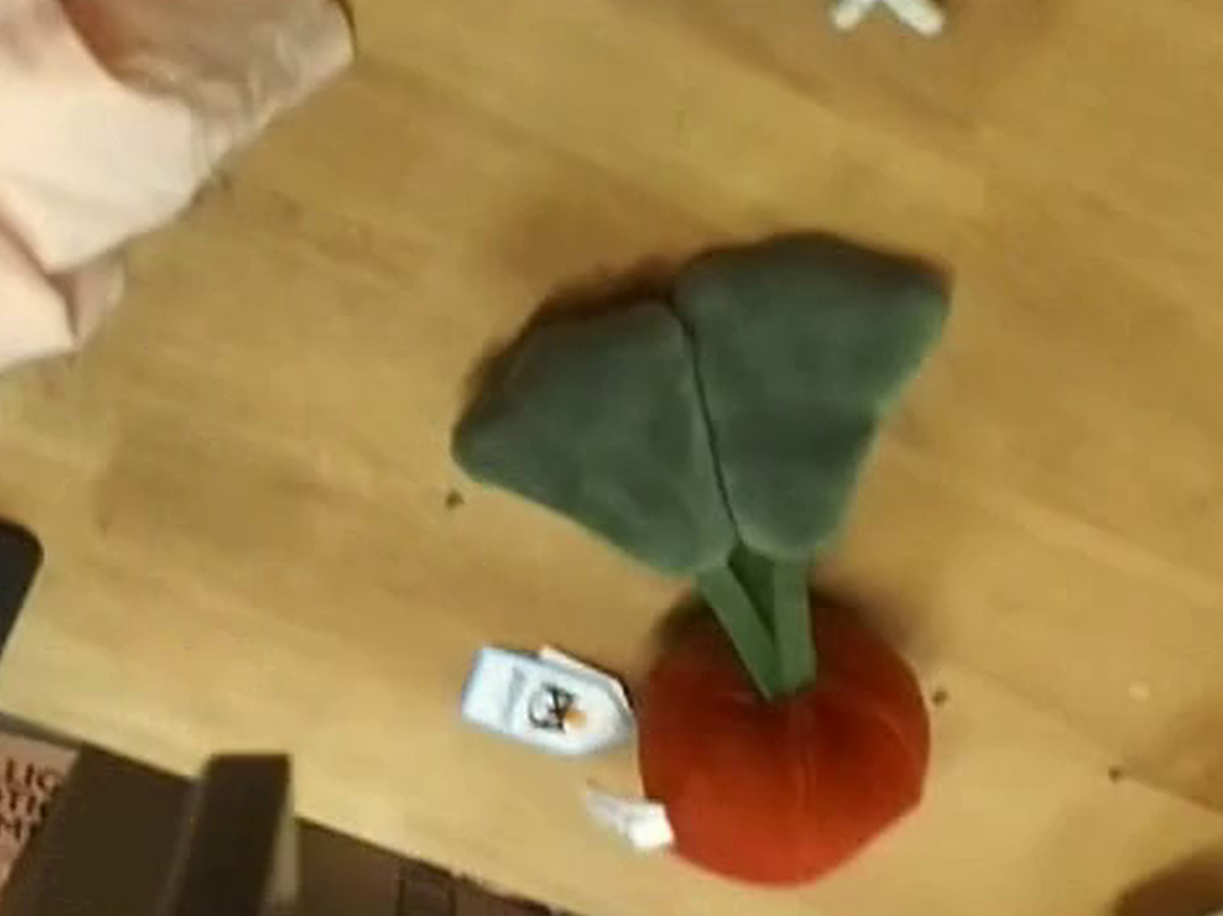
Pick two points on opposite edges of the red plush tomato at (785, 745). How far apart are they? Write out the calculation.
Real size ≈ 7.9 cm
Edge pixels: (639, 752), (929, 740)
Size in the image = √((929 − 639)² + (752 − 740)²) = 290 px
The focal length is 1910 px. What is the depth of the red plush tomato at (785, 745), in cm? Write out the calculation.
Distance = focal length × real size ÷ size in the image = 1910 × 7.9 ÷ 290 = 52.0 cm
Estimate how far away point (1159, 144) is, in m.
0.44
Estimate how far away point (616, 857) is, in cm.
62.9
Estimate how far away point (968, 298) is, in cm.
47.6
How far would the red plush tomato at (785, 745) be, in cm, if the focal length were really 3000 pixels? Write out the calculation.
Distance = focal length × real size ÷ size in the image = 3000 × 7.9 ÷ 290 = 81.7 cm
